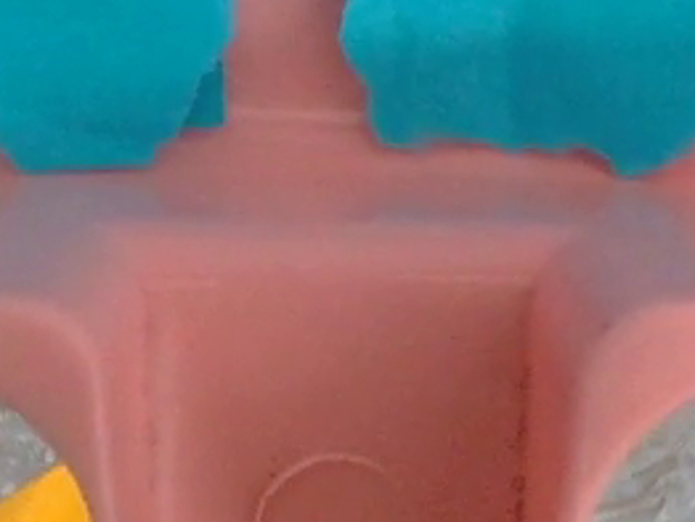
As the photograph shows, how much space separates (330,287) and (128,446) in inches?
0.56

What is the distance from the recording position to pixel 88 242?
60 millimetres

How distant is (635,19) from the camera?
74 millimetres

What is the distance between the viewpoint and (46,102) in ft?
0.25

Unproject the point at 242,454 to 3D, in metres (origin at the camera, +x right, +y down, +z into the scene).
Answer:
(-0.006, 0.011, 0.060)

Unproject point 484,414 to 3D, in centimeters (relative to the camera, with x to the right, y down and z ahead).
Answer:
(0.8, 0.9, 6.0)

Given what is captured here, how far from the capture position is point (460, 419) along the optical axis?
2.35 inches

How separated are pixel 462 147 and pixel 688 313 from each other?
0.080 feet

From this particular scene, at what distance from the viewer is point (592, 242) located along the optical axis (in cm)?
6.3

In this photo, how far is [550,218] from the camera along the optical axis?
6.5cm

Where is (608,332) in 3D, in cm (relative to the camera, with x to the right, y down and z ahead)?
(1.4, 0.4, 5.5)

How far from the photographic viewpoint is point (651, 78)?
0.07 metres

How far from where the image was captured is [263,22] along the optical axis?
76 millimetres

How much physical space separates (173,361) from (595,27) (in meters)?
0.04

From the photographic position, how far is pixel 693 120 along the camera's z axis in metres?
0.08

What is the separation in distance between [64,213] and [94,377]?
1.6 centimetres
